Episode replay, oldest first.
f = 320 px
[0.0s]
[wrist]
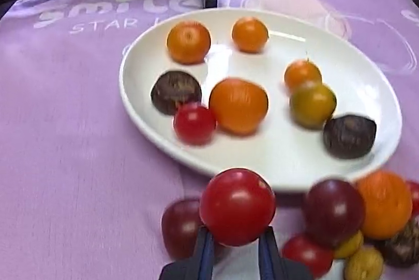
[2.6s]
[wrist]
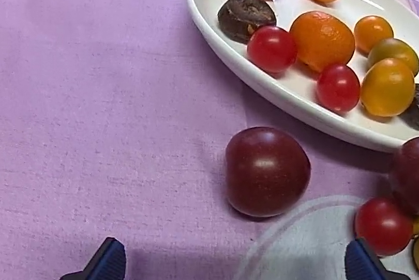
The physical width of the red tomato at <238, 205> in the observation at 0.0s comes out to 27mm.
